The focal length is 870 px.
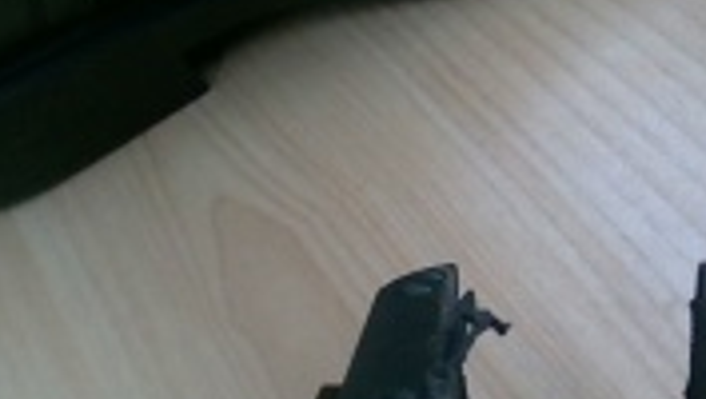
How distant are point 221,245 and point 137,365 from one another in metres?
0.033

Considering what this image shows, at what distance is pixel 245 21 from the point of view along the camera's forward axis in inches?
9.47

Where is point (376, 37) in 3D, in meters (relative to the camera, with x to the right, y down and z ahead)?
(0.007, -0.039, 0.219)

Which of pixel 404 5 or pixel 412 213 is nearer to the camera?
pixel 412 213

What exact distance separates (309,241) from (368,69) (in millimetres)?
46

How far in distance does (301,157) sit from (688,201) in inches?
3.58

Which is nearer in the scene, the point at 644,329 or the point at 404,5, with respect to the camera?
the point at 644,329

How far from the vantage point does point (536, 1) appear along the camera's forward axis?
20.4cm

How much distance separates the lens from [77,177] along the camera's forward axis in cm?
23.9

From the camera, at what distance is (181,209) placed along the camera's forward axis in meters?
0.219

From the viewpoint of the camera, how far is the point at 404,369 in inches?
3.21

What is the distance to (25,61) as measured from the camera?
8.45 inches

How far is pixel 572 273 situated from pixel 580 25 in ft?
0.199

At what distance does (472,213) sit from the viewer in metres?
0.185

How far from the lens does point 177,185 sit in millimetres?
224

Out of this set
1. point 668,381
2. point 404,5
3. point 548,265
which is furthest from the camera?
point 404,5

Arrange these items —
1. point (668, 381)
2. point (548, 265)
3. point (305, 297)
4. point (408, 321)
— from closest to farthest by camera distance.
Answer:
1. point (408, 321)
2. point (668, 381)
3. point (548, 265)
4. point (305, 297)

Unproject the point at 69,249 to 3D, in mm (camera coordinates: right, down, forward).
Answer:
(-68, 13, 228)

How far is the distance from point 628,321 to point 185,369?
9.8 centimetres

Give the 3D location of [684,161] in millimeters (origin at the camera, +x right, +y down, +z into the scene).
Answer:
(67, -8, 169)

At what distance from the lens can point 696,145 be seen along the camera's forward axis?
169mm

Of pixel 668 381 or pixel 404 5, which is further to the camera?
pixel 404 5
